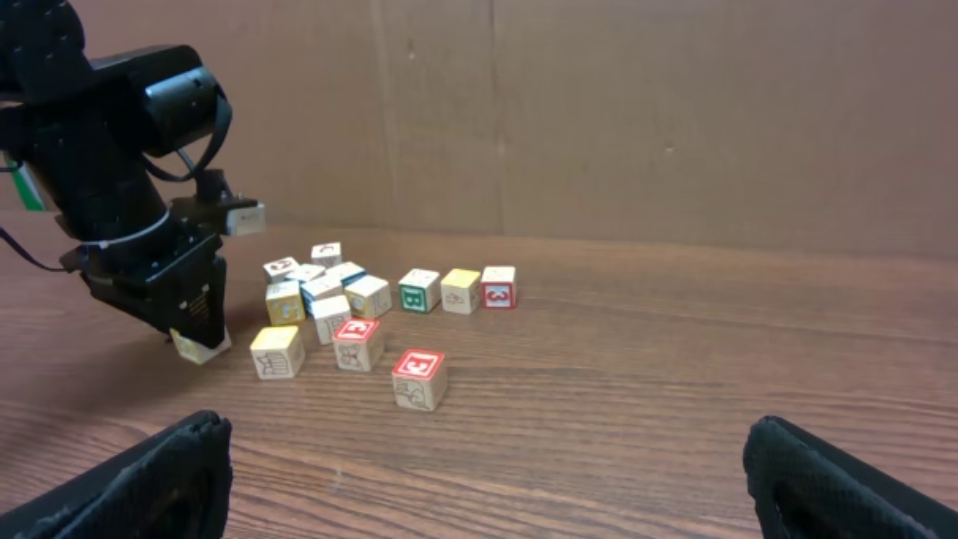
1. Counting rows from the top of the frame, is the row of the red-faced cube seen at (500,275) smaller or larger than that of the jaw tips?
The row number is smaller for the red-faced cube seen at (500,275).
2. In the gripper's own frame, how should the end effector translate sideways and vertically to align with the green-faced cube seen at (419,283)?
Go 3.1 in to the left and 6.2 in down.
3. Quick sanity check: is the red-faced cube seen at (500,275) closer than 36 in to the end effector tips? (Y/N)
Y.
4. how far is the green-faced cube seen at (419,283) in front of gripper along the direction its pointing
14.1 in more.
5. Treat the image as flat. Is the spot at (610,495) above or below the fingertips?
The spot at (610,495) appears below the fingertips in the image.
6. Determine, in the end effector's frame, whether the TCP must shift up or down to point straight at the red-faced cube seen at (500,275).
To aim directly at the red-faced cube seen at (500,275), the end effector must shift, in its own frame, down.
